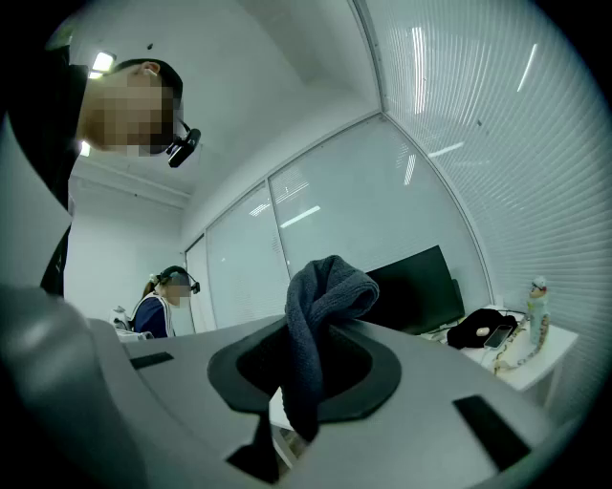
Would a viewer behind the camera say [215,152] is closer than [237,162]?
No

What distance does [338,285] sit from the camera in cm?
9.6

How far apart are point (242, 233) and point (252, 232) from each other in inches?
6.91

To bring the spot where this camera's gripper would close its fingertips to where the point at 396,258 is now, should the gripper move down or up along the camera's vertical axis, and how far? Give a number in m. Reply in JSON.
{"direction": "down", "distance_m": 0.045}

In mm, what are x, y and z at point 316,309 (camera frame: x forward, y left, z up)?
(89, -7, -44)

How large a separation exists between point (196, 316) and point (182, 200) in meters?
2.410

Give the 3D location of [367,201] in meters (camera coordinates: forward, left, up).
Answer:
(0.936, -0.428, 0.289)

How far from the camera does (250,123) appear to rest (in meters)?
1.796

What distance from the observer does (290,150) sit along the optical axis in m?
1.339

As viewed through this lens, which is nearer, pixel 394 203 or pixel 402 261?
pixel 402 261

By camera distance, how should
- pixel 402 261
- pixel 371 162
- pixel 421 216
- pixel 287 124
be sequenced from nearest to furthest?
pixel 402 261, pixel 421 216, pixel 371 162, pixel 287 124

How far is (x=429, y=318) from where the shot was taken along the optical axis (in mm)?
528

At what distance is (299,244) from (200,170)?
105.42 inches

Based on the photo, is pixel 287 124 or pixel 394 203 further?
pixel 287 124

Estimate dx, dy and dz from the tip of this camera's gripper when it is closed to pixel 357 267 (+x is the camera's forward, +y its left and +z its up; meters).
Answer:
(0.804, -0.343, -0.115)

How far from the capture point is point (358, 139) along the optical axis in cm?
102.7

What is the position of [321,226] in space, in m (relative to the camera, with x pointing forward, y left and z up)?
(1.073, -0.118, 0.118)

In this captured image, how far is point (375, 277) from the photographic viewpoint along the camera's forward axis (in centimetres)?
68.5

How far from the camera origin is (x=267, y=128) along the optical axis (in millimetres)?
1625

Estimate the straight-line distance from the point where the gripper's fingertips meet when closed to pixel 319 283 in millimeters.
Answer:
28

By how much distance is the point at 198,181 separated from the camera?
7.968ft

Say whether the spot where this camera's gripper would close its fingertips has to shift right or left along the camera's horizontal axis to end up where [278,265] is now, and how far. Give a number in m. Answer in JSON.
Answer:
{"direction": "left", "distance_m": 0.223}

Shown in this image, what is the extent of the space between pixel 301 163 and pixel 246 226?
2.818ft

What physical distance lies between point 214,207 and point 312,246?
167.1cm

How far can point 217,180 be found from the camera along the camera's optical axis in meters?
1.995

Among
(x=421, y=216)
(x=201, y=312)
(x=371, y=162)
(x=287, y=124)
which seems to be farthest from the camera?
(x=201, y=312)

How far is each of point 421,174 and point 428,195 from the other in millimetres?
163
